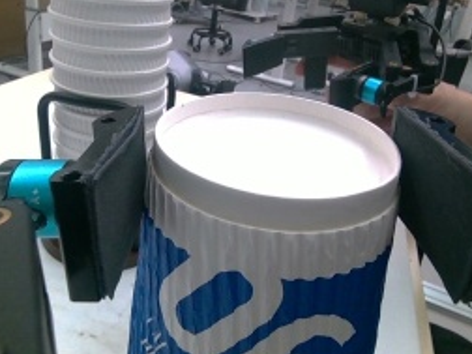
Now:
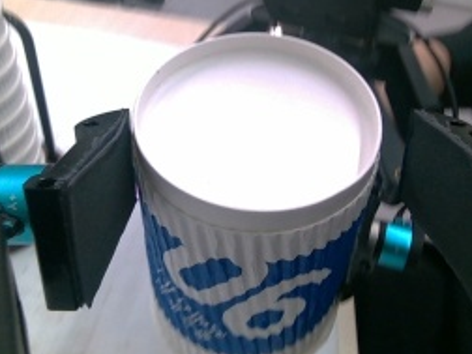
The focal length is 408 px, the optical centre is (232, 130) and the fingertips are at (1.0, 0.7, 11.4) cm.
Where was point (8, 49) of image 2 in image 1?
[162, 96]
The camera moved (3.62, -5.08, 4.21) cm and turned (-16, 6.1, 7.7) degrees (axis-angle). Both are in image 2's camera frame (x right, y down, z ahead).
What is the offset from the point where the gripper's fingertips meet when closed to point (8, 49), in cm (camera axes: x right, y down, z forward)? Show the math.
In image 1: (162, 96)
Lens distortion: small
Corrected for the turn = (162, 96) rotated by (16, -6.1, -7.7) degrees = (98, -13)
Disparity in x = 98 - 8 = 90 px
Pixels from centre = 98 - 232 = -134 px
Depth = (focal length * move right - pixels from centre * move ahead) / disparity = (408 * 3.62 - (-134) * 4.21) / 90 = (1476.96 - (-564.14)) / 90 = 2041.1 / 90 = 22.7 cm
Right of the camera ≈ -12.6 cm
Down from the camera ≈ -4.6 cm
Offset = (right, down, depth) - fingertips = (-12.6, -4.6, 22.7) - (1.0, 0.7, 11.4) = (-13.6, -5.3, 11.3) cm
Is that point where the fingertips would close? no
